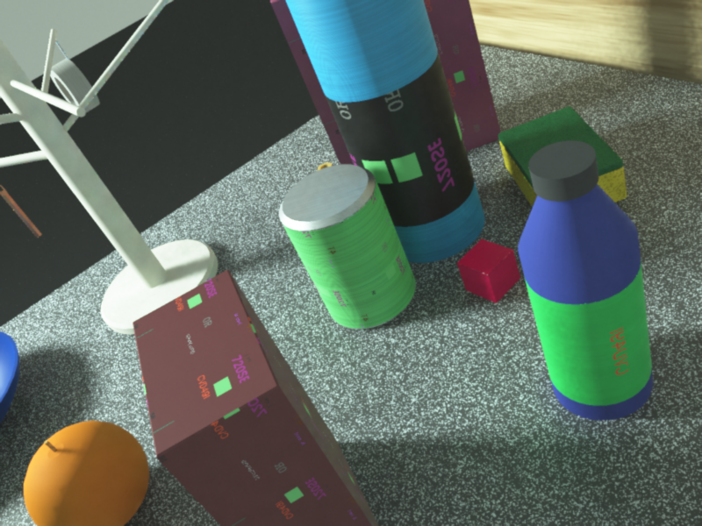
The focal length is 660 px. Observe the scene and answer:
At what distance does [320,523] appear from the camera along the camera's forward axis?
1.053 ft

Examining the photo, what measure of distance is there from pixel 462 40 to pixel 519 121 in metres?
0.117

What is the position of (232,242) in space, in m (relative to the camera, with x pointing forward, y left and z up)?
(0.674, 0.121, 0.021)

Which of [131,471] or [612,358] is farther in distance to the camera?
[131,471]

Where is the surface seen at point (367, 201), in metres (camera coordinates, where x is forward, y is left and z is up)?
(0.449, -0.011, 0.042)

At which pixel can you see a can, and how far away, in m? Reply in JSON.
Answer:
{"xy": [349, 245], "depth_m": 0.455}

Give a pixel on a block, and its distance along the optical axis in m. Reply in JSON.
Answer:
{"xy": [489, 270], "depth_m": 0.469}

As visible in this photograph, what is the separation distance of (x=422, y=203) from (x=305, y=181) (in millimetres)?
91

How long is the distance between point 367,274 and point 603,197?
0.651ft

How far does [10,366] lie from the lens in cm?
60.9

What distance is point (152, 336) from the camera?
12.67 inches

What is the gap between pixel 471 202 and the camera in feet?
1.737

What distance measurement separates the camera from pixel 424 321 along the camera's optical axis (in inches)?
19.54

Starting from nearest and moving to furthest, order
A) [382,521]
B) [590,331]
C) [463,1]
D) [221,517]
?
1. [221,517]
2. [590,331]
3. [382,521]
4. [463,1]

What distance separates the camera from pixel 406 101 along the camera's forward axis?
454 mm

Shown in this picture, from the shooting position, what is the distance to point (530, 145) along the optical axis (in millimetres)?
552

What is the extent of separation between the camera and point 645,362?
1.204 feet

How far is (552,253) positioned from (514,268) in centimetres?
16.9

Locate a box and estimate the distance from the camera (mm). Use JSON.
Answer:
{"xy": [239, 416], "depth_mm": 267}

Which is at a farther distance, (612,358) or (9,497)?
(9,497)
